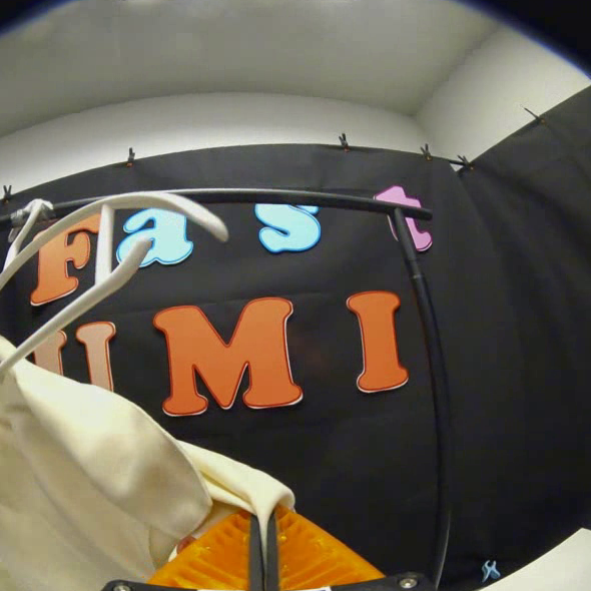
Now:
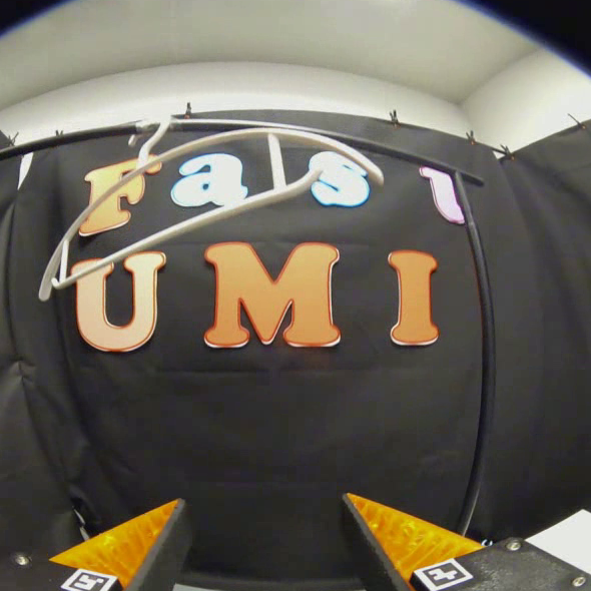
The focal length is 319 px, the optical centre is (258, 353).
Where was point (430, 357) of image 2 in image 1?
[401, 400]
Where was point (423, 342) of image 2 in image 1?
[392, 386]
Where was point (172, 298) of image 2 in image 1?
[126, 368]
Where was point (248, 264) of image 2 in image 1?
[199, 328]
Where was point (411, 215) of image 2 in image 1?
[368, 251]
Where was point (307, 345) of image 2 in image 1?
[268, 406]
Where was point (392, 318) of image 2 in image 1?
[356, 365]
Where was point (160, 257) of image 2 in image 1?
[109, 327]
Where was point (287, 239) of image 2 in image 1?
[238, 296]
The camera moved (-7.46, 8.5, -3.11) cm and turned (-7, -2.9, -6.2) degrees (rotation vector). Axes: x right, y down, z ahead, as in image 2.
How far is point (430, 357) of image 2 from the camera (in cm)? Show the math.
Same point in image 1: (401, 400)
Lens distortion: too large to triangulate
Depth by eye ≈ 83.6 cm
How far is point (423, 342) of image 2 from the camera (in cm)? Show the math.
Same point in image 1: (392, 386)
Lens distortion: too large to triangulate
Depth by eye ≈ 83.5 cm
